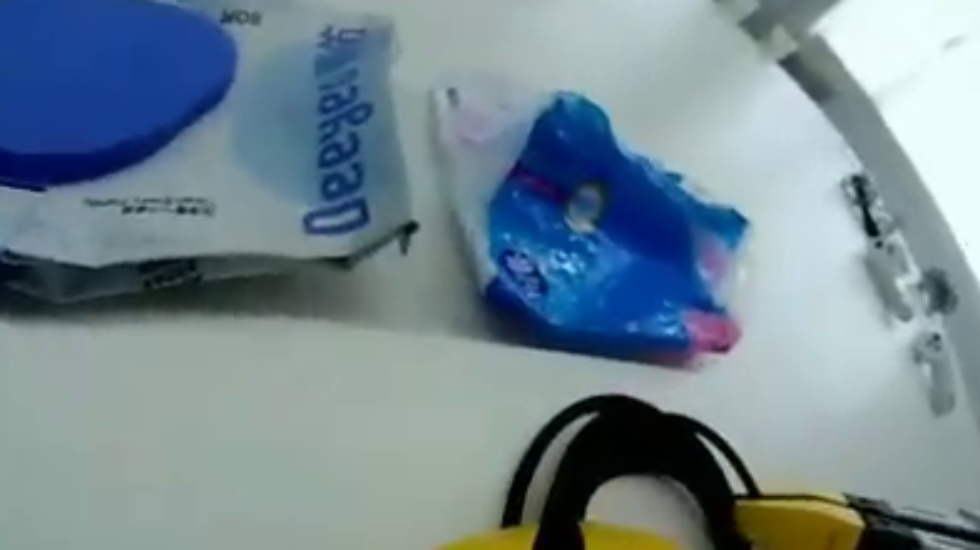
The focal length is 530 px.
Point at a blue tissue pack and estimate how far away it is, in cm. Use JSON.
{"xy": [600, 225], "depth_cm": 19.3}
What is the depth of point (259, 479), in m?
0.094
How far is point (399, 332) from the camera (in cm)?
13.3
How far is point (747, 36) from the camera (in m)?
1.038
